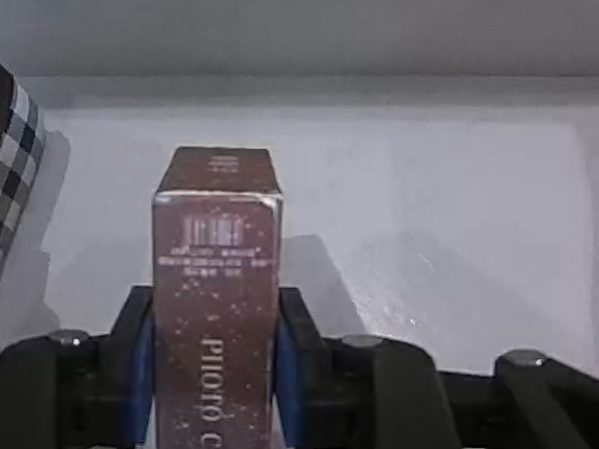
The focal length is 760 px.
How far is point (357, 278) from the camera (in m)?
0.189
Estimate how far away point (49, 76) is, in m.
0.242
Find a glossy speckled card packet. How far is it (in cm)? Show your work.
Location: (217, 285)
Edge pixels: (152, 320), (278, 320)
Apparent size = 278 - 152 = 126 px
Actual size ≈ 2.0 cm
Distance from the camera = focal length * actual size / apparent size = 760 * 2.0 / 126 = 12.1 cm
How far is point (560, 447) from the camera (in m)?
0.066
